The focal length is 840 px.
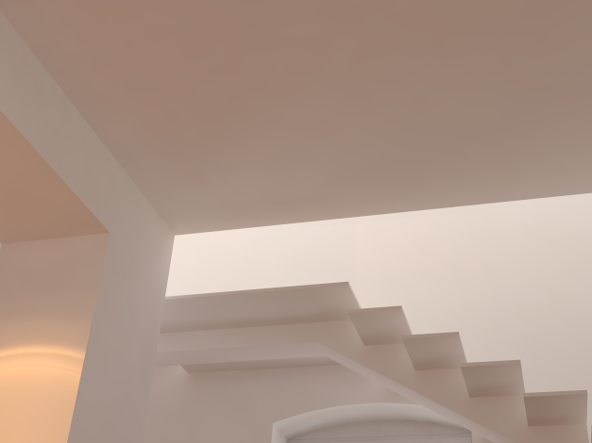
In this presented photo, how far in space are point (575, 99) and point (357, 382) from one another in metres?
2.54

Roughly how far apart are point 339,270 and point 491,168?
198 cm

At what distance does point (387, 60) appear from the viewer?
3.67 metres

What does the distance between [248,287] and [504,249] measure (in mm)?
1863

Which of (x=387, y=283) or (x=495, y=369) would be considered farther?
(x=387, y=283)

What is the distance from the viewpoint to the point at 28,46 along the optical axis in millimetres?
3734

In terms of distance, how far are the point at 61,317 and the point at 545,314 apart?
3075 millimetres

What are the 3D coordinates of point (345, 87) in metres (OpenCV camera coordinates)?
(0.23, -0.62, 3.83)

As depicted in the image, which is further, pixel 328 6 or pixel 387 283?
pixel 387 283

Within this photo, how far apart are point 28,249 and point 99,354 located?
0.74 m

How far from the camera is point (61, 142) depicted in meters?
3.93

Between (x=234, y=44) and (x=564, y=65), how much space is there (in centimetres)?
144

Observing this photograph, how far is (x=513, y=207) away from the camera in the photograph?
19.4ft

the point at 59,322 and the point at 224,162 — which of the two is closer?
the point at 59,322

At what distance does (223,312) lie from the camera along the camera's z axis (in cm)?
506

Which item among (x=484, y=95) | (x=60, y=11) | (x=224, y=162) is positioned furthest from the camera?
(x=224, y=162)

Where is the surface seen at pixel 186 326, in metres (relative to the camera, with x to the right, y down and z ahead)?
(-0.69, 0.66, 5.26)

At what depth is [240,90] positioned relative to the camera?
3900 mm

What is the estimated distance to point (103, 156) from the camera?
430cm

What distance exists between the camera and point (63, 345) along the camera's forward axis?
3.99 m

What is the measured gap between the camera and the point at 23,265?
14.2 ft

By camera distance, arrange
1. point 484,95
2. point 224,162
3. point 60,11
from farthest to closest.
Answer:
point 224,162, point 484,95, point 60,11

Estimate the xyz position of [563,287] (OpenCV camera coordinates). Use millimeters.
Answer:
(1765, 440, 5487)
